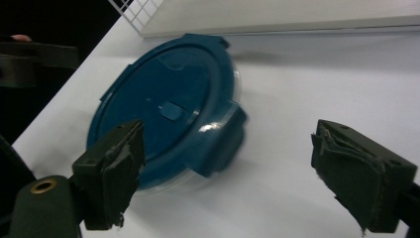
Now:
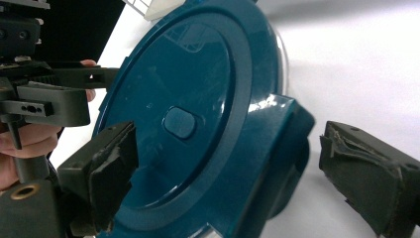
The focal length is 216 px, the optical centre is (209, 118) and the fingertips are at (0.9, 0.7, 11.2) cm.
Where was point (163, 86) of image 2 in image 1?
[159, 88]
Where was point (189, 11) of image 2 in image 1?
[184, 43]
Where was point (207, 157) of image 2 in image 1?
[187, 131]
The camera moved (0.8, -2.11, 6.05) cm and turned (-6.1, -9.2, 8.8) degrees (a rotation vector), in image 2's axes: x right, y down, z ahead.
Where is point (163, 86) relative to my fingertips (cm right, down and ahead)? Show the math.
In image 1: (159, 88)
Lens distortion: small
Without the rotation = (159, 88) rotated by (6.1, 9.2, -8.8) degrees = (188, 71)
Disparity in x = 188 - 163 = 25 px
Pixels from centre = 188 - 209 = -21 px
Depth = (focal length × move right - pixels from centre × move ahead) / disparity = (216 × 0.8 - (-21) × 6.05) / 25 = (172.8 - (-127.05)) / 25 = 299.85 / 25 = 12.0 cm
Right of the camera = (x - centre x) × depth / focal length = (163 - 209) × 12.0 / 216 = -2.6 cm
Down from the camera = (y - centre y) × depth / focal length = (86 - 118) × 12.0 / 216 = -1.8 cm
Offset = (right, down, depth) - fingertips = (-2.6, -1.8, 12.0) - (0.9, 0.7, 11.2) = (-3.5, -2.5, 0.8) cm
Would the fingertips close on that exact spot? no
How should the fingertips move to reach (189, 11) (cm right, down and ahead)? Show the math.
In image 1: (184, 43)
Lens distortion: small
Without the rotation = (184, 43) rotated by (6.1, 9.2, -8.8) degrees = (205, 19)
Disparity in x = 205 - 189 = 16 px
Pixels from centre = 205 - 209 = -4 px
Depth = (focal length × move right - pixels from centre × move ahead) / disparity = (216 × 0.8 - (-4) × 6.05) / 16 = (172.8 - (-24.2)) / 16 = 197 / 16 = 12.3 cm
Right of the camera = (x - centre x) × depth / focal length = (189 - 209) × 12.3 / 216 = -1.1 cm
Down from the camera = (y - centre y) × depth / focal length = (11 - 118) × 12.3 / 216 = -6.1 cm
Offset = (right, down, depth) - fingertips = (-1.1, -6.1, 12.3) - (0.9, 0.7, 11.2) = (-2.0, -6.8, 1.1) cm
Would the fingertips close on that exact spot? no
